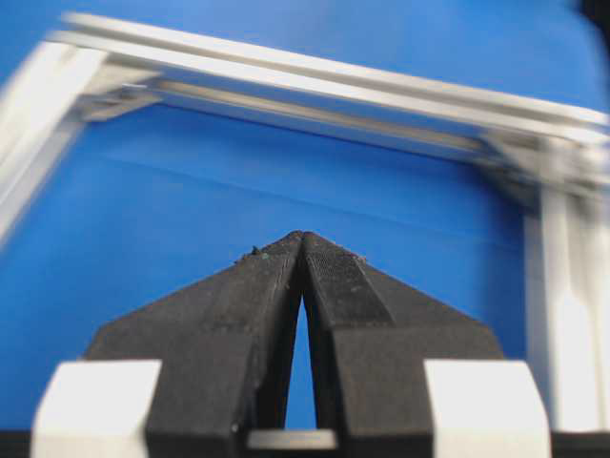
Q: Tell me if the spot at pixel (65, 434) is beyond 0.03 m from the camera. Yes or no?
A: yes
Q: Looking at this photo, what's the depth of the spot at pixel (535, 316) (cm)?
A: about 26.2 cm
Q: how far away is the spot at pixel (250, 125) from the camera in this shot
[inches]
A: about 13.2 in
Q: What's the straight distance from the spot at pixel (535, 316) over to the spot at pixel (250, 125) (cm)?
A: about 17.6 cm
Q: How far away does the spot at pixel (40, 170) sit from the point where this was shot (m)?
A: about 0.284 m
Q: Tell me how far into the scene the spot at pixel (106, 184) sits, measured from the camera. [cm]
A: about 29.8 cm
